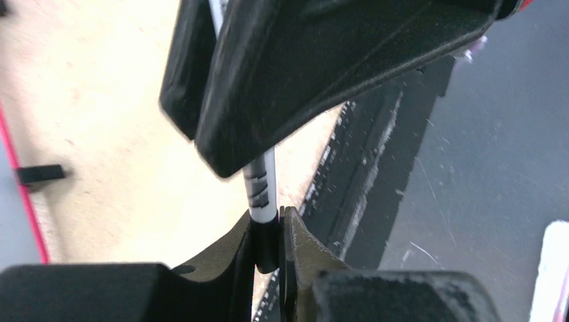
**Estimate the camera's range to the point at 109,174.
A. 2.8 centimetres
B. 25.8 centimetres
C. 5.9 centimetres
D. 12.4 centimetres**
B. 25.8 centimetres

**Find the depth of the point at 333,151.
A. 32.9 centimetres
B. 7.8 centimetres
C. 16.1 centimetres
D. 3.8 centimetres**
A. 32.9 centimetres

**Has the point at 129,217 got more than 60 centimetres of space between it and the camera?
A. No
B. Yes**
A. No

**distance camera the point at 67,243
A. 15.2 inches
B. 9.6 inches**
B. 9.6 inches

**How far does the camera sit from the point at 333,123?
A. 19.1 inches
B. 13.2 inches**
B. 13.2 inches

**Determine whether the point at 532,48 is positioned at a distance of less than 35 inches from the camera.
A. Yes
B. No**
A. Yes

